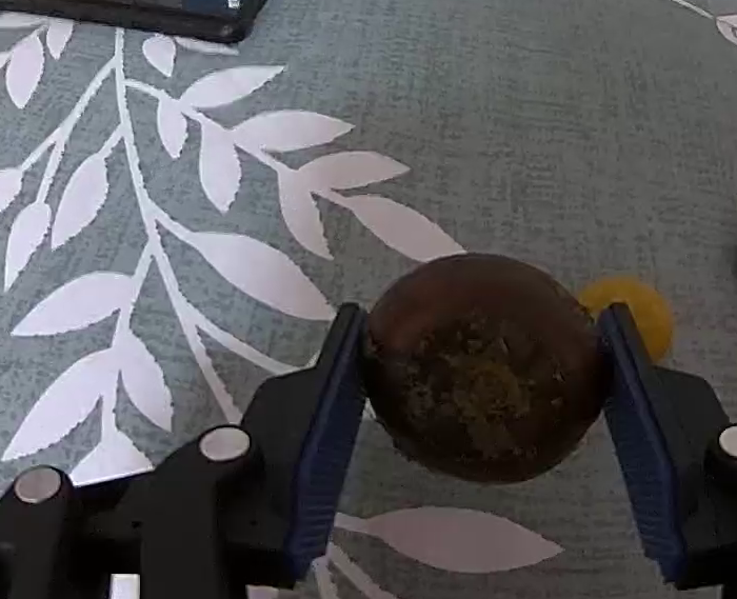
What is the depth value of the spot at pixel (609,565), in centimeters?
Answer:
13.3 centimeters.
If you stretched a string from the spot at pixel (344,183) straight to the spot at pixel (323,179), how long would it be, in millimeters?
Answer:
7 millimeters.
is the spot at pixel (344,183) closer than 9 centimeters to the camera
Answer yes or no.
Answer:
No.
